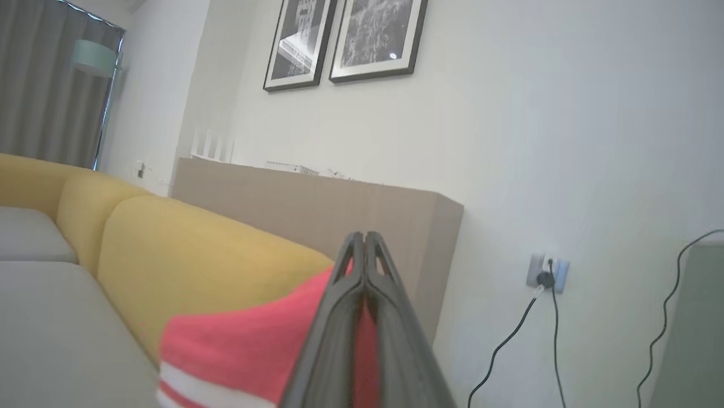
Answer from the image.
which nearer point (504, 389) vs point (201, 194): Point (504, 389).
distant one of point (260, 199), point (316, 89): Point (316, 89).
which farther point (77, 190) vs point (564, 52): Point (77, 190).
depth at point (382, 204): 761 millimeters.
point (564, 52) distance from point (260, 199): 1105 millimeters.
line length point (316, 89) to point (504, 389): 1393 millimeters.
